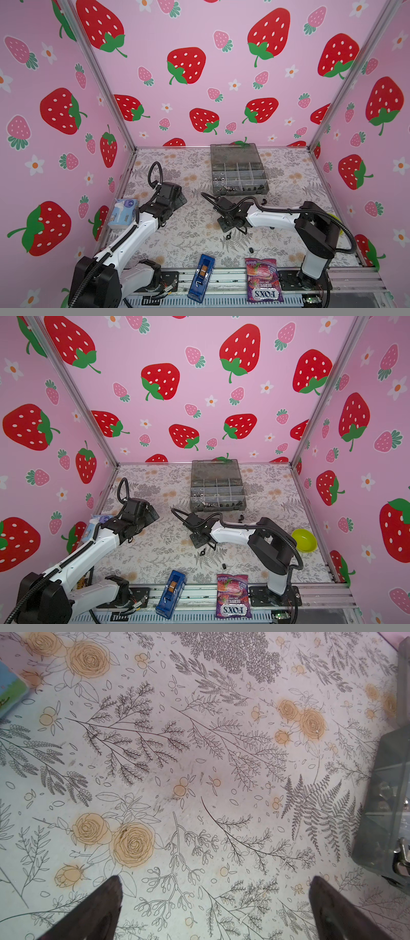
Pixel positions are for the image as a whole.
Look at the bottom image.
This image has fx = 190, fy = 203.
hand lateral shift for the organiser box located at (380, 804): 21.3 cm to the right
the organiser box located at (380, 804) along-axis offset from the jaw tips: 14.2 cm
